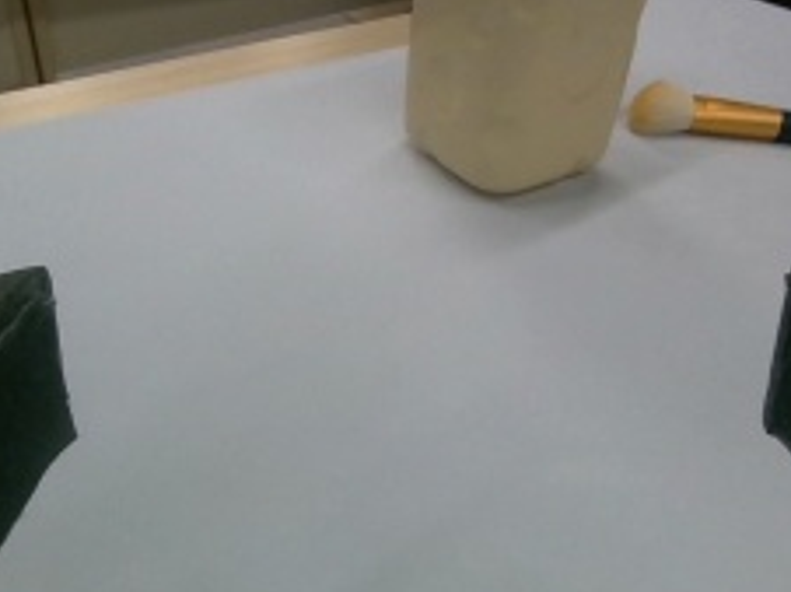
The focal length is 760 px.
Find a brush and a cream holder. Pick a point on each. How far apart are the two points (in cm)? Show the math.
Brush: at (666, 113), depth ≈ 40.3 cm
Cream holder: at (523, 22), depth ≈ 29.6 cm
Offset in the image plane ≈ 10.3 cm
Depth offset = 40.3 - 29.6 = 10.7 cm
Total distance = √(offset in the image plane² + depth offset²) = √(10.3² + 10.7²) = 14.9 cm
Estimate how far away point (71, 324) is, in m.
0.271
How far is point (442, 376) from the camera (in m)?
0.257
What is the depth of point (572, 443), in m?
0.236
